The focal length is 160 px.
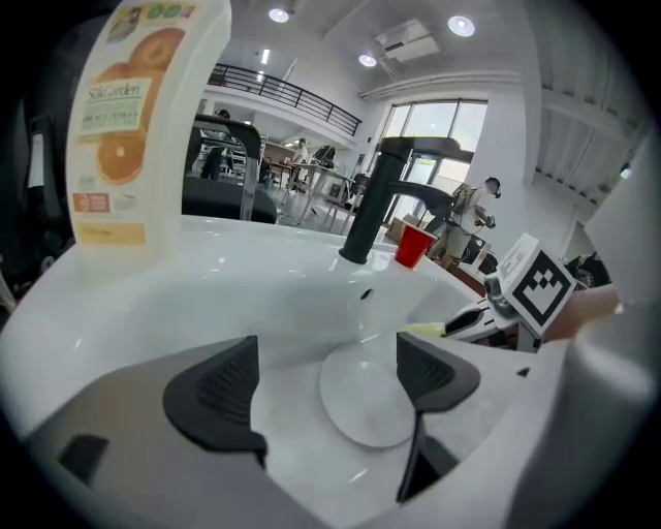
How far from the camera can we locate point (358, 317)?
8.62 inches

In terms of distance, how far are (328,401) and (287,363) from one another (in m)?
0.07

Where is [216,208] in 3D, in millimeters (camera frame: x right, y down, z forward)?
(-295, -140, 351)

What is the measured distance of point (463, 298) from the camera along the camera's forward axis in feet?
0.96

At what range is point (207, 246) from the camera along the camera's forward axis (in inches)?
5.27

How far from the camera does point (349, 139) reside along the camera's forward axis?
498.0 centimetres

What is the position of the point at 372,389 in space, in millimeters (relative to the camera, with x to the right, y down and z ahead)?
(61, 175, 174)

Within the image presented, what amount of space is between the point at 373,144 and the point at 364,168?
3.027 ft

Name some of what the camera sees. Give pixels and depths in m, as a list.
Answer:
- plate (377, 398): 0.161 m

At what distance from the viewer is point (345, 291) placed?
18.9 cm

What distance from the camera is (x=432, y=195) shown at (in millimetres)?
135

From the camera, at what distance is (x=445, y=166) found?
2978 mm

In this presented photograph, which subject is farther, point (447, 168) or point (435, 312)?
point (447, 168)

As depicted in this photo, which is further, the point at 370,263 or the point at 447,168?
the point at 447,168

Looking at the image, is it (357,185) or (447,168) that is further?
(357,185)

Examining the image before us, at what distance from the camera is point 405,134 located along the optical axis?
371.3 centimetres

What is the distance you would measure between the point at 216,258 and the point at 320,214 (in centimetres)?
290.4

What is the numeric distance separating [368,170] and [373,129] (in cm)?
157.2
